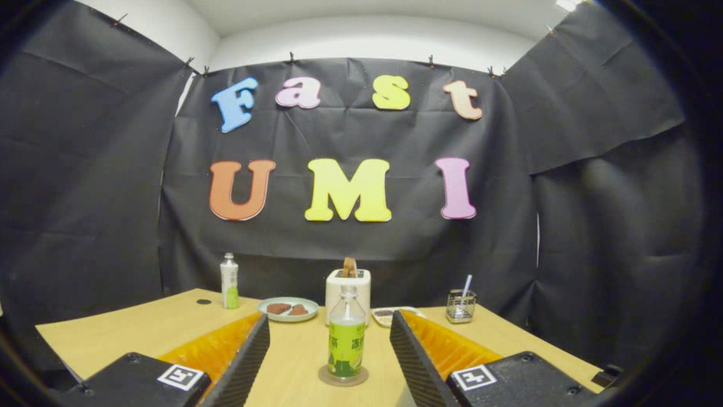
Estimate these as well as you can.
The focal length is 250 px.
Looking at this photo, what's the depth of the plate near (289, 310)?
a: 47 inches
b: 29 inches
b
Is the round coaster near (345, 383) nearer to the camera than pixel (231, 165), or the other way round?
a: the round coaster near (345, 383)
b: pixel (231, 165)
a
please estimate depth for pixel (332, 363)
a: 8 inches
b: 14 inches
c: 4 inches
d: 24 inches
b
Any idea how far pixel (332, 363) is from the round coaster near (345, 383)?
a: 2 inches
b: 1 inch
a
